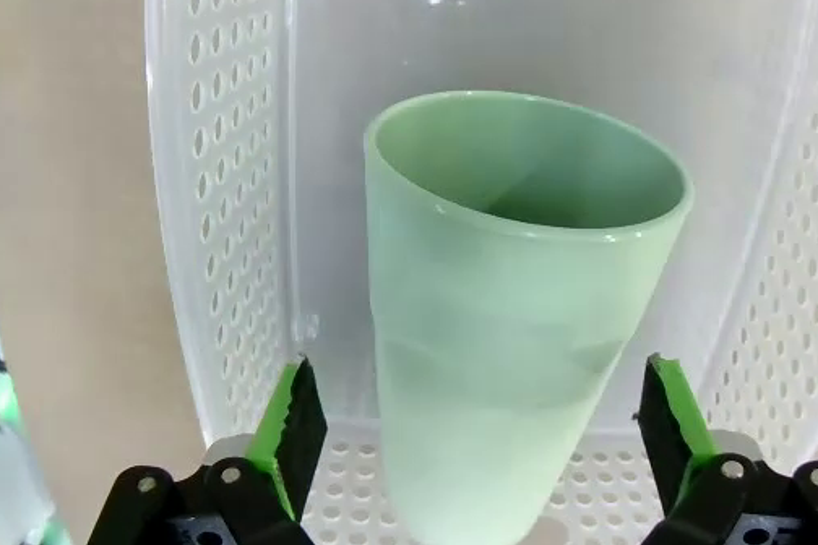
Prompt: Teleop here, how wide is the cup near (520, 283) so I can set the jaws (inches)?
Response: 2.8 in.

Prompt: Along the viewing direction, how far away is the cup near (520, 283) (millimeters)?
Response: 127 mm.

